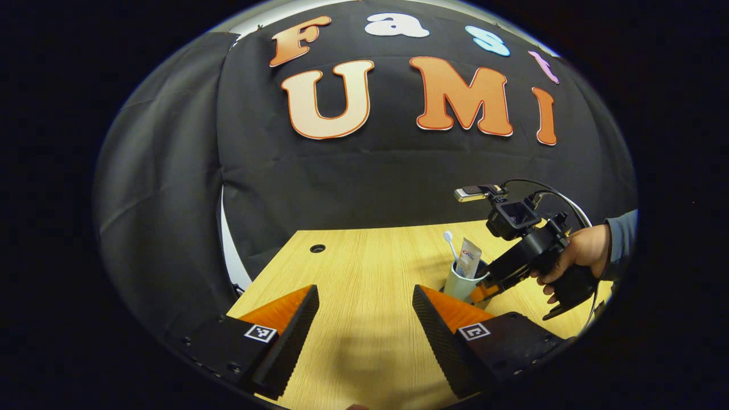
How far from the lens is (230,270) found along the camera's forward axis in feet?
2.031

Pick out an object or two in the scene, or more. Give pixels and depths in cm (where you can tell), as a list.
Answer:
- sleeve (623, 233)
- desktop (364, 268): 49.5 cm

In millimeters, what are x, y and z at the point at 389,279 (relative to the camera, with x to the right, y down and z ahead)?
(67, 214, 441)

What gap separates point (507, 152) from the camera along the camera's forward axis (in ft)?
1.657

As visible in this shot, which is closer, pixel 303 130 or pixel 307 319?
pixel 307 319

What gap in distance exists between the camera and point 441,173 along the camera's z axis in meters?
0.581

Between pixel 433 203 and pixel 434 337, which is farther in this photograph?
pixel 433 203

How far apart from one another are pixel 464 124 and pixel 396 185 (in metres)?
0.348

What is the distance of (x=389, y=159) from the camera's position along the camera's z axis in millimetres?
574

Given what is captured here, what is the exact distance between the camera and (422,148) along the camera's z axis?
54.7 cm

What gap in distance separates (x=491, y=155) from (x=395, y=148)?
1.198 ft

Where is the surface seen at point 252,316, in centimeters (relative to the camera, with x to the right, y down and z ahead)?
(-7.0, 7.7, 7.8)

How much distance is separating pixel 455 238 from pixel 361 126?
1.779 feet

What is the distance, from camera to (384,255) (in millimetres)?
548

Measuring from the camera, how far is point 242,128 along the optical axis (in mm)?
529

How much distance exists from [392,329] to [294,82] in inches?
33.65

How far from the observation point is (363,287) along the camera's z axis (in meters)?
0.420

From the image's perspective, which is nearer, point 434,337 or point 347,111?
point 434,337
